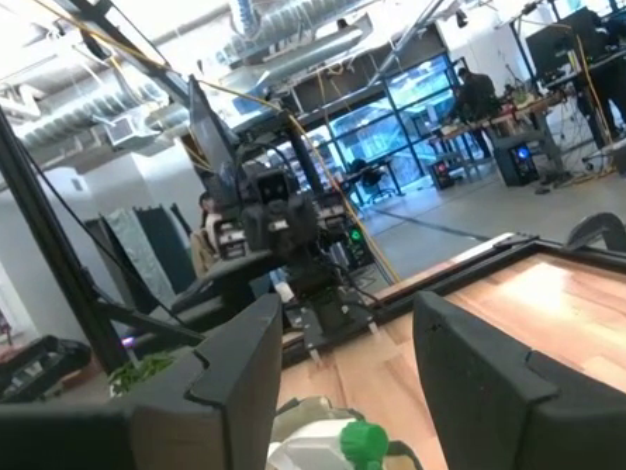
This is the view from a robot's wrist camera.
Report the depth value at point (417,265). Give it in m. 3.91 metres
Which of point (535,277) and point (89,173) is at the front, depth-wise? point (535,277)
What's the length of the vector from point (200,42) to point (356,147) in m? 2.39 metres
Could you tell me how far apart point (89,173) and point (535,277) really are in m? 5.64 metres
Using depth, how far is point (284,28) from point (448,148) in m? 2.61 metres
please estimate depth for point (284,28)
Give it in m. 4.55 metres
